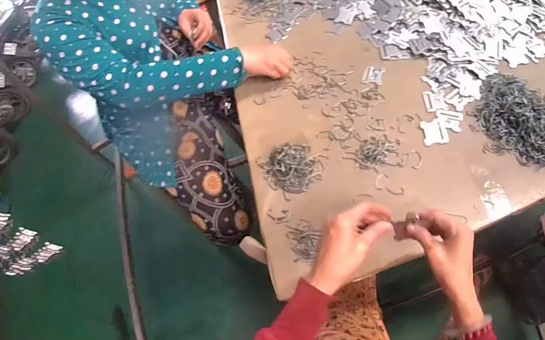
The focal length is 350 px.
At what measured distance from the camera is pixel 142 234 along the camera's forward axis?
64.37 inches

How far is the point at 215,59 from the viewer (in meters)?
0.70

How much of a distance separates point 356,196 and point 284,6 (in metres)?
0.62

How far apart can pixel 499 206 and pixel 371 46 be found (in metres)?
0.45

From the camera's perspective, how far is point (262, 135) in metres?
0.71

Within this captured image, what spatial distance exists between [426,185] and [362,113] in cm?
19.5

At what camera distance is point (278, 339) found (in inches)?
14.91

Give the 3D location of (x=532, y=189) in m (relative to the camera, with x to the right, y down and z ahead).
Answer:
(0.436, 0.033, 0.470)

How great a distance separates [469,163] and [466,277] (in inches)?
9.88

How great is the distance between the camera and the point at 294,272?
548mm

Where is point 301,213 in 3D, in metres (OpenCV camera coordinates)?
(0.050, 0.075, 0.597)

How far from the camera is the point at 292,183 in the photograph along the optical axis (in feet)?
2.05

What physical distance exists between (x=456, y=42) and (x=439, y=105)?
17.7cm

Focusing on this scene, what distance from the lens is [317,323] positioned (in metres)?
0.40

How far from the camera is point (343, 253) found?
1.287 ft

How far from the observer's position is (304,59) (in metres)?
0.78

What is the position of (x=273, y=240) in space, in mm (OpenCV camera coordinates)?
(1, 120, 587)
